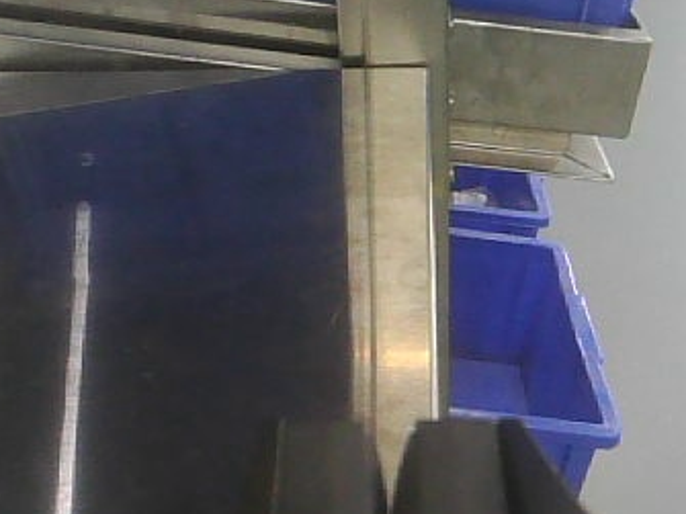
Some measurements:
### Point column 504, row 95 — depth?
Around 64 centimetres

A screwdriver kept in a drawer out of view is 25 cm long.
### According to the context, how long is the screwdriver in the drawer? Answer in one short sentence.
The screwdriver is 25 cm long.

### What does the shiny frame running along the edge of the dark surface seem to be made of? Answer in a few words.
Metal, likely steel

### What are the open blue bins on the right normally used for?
Holding or storing items

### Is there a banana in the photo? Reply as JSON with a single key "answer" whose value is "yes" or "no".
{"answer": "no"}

